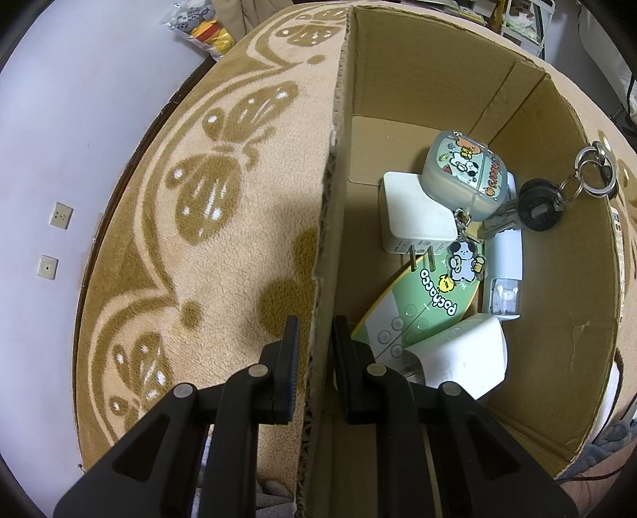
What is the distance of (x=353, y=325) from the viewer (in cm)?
15.3

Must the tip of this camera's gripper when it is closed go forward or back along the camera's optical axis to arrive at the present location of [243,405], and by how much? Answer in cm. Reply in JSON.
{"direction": "back", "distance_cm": 7.1}

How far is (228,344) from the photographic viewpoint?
0.176 m

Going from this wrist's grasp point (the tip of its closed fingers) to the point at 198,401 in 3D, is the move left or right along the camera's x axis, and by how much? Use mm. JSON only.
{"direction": "left", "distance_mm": 37}

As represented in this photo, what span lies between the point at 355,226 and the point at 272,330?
9.5 cm

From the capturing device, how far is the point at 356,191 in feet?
0.565

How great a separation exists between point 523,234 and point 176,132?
1.231 ft

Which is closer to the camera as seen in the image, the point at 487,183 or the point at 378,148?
the point at 487,183

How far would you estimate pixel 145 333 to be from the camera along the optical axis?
19.6cm

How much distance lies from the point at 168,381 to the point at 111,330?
109 millimetres

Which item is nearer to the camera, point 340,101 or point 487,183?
point 340,101

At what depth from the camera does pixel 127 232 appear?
22.7cm

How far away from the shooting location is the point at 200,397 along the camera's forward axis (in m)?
0.066

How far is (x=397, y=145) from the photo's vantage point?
17.7 centimetres

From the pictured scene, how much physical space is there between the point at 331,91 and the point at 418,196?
0.154 meters

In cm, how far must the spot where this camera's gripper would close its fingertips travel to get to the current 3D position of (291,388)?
6.0

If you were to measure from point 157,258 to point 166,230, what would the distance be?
3.0cm

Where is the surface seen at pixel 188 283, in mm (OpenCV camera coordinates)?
(-112, 20, 196)

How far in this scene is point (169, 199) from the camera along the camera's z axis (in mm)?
222

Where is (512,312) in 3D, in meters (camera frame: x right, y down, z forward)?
(0.140, 0.037, 0.130)

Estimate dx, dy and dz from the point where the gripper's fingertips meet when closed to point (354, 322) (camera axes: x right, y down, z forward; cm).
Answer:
(2.5, 0.5, 2.4)

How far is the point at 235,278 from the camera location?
0.186 meters

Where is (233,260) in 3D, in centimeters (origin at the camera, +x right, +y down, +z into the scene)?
(-6.6, 0.0, 19.0)

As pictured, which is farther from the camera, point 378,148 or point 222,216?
point 222,216

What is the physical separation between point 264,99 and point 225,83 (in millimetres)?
91

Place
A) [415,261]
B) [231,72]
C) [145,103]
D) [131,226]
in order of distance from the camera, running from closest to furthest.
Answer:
[415,261]
[131,226]
[231,72]
[145,103]

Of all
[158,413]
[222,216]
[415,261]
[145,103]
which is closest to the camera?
[158,413]
